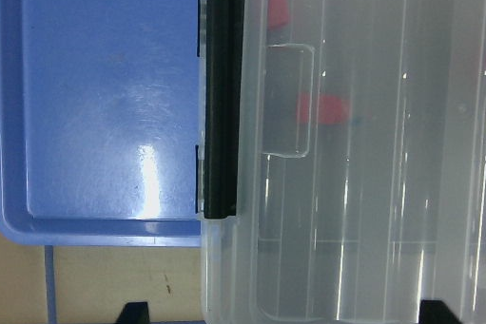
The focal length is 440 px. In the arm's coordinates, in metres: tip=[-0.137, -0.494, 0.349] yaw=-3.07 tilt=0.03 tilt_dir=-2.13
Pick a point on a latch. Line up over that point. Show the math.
Latch: pixel (222, 98)
Spot straight below the gripper: (258, 173)
Offset right in the picture ≈ -0.031 m
Offset up in the picture ≈ 0.080 m
Picture right, in the arm's axes = (cos(yaw), sin(yaw)) = (cos(-3.07), sin(-3.07)) = (-0.997, -0.072)
Picture up, in the arm's axes = (-sin(yaw), cos(yaw)) = (0.072, -0.997)
Move = offset right · picture right + offset up · picture up = -0.031 · (-0.997, -0.072) + 0.080 · (0.072, -0.997) = (0.037, -0.078) m
Goal = tip + move = (-0.137, -0.494) + (0.037, -0.078) = (-0.100, -0.572) m
Length of the move = √(0.037² + (-0.078)²) = 0.086 m
Already lined up (within 0.02 m)? 0.086 ≥ 0.02, so no
